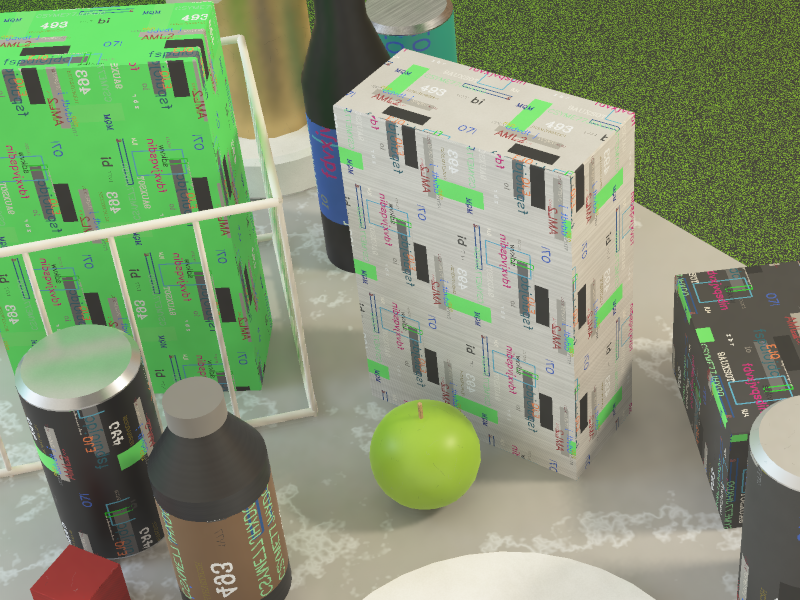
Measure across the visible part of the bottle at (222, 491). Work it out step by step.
True span ≈ 5.8 cm
Edges: (156, 505), (272, 481)
Apparent span = √((272 − 156)² + (505 − 481)²) = 118 px
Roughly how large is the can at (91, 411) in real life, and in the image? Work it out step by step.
True span ≈ 13.2 cm
Edges: (64, 328), (139, 552)
Apparent span = √((139 − 64)² + (552 − 328)²) = 236 px
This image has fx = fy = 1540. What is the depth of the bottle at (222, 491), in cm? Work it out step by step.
Depth = focal length × true span ÷ apparent span = 1540 × 5.8 ÷ 118 = 75.7 cm
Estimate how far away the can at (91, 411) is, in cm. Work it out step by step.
Depth = focal length × true span ÷ apparent span = 1540 × 13.2 ÷ 236 = 86.1 cm
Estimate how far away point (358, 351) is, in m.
0.97
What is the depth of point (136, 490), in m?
0.82
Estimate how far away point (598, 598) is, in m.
0.79
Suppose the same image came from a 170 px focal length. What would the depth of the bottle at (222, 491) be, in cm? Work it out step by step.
Depth = focal length × true span ÷ apparent span = 170 × 5.8 ÷ 118 = 8.4 cm
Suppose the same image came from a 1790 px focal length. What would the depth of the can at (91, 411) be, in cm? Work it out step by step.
Depth = focal length × true span ÷ apparent span = 1790 × 13.2 ÷ 236 = 100.1 cm
